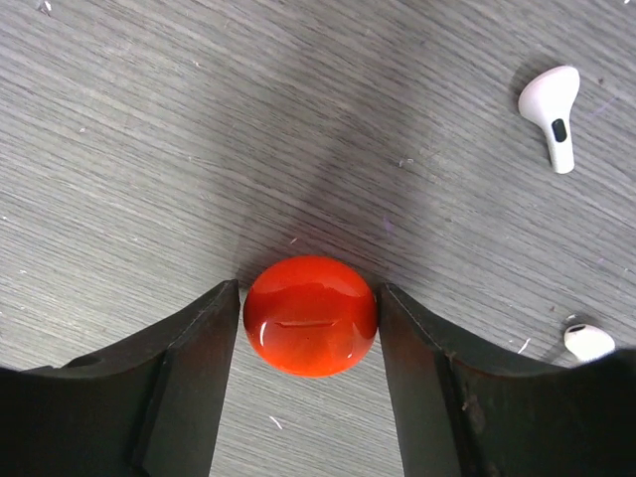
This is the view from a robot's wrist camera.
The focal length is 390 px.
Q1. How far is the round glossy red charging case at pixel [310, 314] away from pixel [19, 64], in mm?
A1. 121

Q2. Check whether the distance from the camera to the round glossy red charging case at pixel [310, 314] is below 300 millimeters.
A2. Yes

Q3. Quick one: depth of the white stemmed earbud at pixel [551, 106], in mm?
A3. 109

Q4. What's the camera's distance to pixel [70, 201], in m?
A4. 0.140

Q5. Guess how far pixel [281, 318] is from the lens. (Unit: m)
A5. 0.131

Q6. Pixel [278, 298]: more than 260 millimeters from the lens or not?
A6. No

